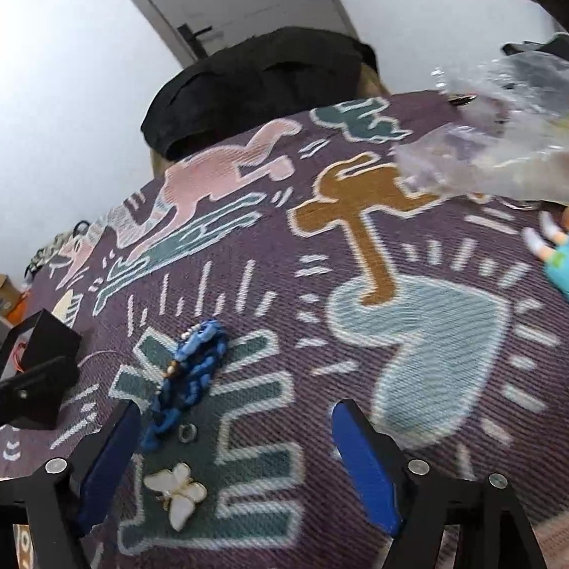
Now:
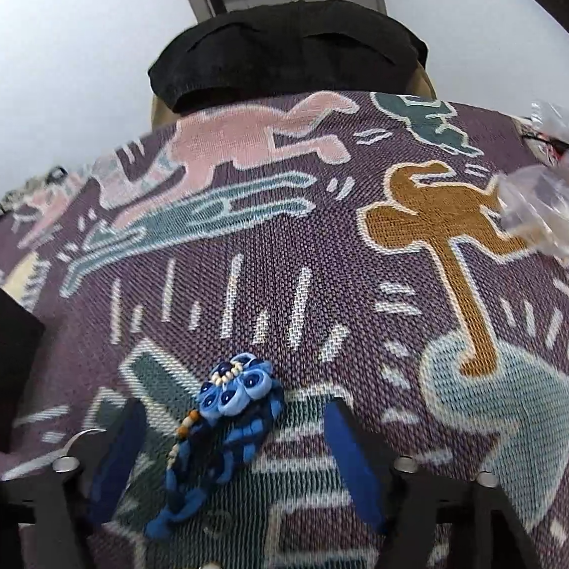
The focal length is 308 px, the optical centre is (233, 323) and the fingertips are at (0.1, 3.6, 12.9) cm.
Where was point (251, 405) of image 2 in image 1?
[203, 346]
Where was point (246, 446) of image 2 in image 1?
[203, 375]
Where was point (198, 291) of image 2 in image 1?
[182, 291]
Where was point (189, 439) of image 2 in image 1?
[169, 378]
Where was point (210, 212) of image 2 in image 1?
[192, 236]
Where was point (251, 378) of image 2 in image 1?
[202, 328]
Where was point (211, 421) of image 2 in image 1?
[182, 363]
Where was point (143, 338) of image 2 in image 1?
[147, 327]
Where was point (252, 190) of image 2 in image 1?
[220, 214]
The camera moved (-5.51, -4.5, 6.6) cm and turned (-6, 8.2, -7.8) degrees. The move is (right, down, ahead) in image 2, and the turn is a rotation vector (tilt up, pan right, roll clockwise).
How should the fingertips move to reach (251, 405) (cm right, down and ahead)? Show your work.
Same point in image 1: (203, 346)
Lens distortion: small
Corrected for the turn = (203, 346) rotated by (6, -8.2, 7.8) degrees = (157, 306)
Disparity in y = 306 - 405 = -99 px
Pixels from centre = 306 - 323 = -17 px
Depth = (focal length × move down - pixels from centre × move ahead) / disparity = (308 × (-4.5) - (-17) × 6.6) / (-99) = (-1386 - (-112.2)) / (-99) = -1273.8 / (-99) = 12.9 cm
Right of the camera = (x - centre x) × depth / focal length = (251 - 233) × 12.9 / 308 = 0.8 cm
Down from the camera = (y - centre y) × depth / focal length = (405 - 323) × 12.9 / 308 = 3.4 cm
Offset = (right, down, depth) - fingertips = (0.8, 3.4, 12.9) - (0.1, 3.6, 12.9) = (0.7, -0.2, 0.0) cm
Would closing now pinch that exact spot? yes
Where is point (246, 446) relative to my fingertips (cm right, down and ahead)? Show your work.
Same point in image 1: (203, 375)
Lens distortion: small
Corrected for the turn = (203, 375) rotated by (6, -8.2, 7.8) degrees = (154, 336)
Disparity in y = 336 - 446 = -110 px
Pixels from centre = 336 - 323 = 13 px
Depth = (focal length × move down - pixels from centre × move ahead) / disparity = (308 × (-4.5) - 13 × 6.6) / (-110) = (-1386 - 85.8) / (-110) = -1471.8 / (-110) = 13.4 cm
Right of the camera ≈ 0.6 cm
Down from the camera ≈ 5.7 cm
Offset = (right, down, depth) - fingertips = (0.6, 5.7, 13.4) - (0.1, 3.6, 12.9) = (0.5, 2.1, 0.5) cm
Would closing now pinch that exact spot? no
